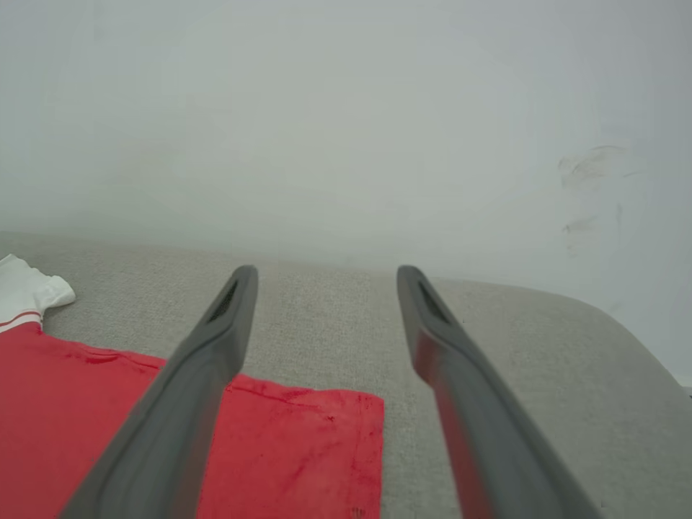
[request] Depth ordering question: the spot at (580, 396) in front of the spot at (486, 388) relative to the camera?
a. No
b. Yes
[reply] a
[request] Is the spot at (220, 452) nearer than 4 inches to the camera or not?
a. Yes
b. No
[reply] b
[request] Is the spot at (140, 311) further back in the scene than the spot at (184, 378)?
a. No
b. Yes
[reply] b
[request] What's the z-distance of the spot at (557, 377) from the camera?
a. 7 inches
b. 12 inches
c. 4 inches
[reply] b
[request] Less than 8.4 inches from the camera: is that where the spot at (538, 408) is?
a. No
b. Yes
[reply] a
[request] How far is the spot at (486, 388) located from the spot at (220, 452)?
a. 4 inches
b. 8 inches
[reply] b
